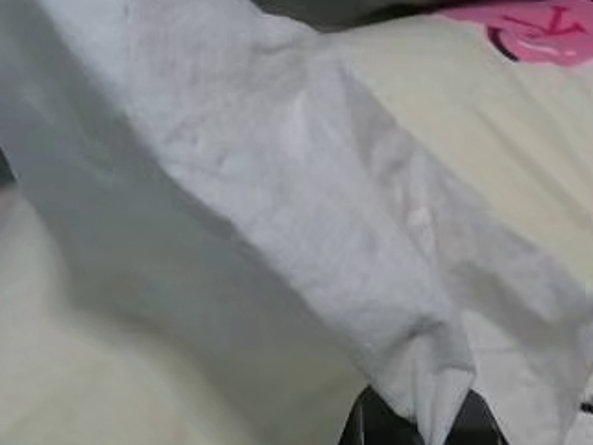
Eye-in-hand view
Input: Order the white tissue near (239,209) and the spot at (61,133) by distance to the camera: which is closest?
Output: white tissue near (239,209)
Input: What's the depth to the spot at (108,420), in inches? Round it. Just the number.
Output: 7
Input: What's the distance from my viewpoint to the spot at (189,420), in inches? Round it. Just the number.
Output: 7
Input: Along the viewing direction, how far away is the spot at (405,372), in inches? Round it. Just the number.
Output: 3
Input: what is distance of the spot at (497,24) to the camera
[inches] Round it. Just the number.
Output: 11
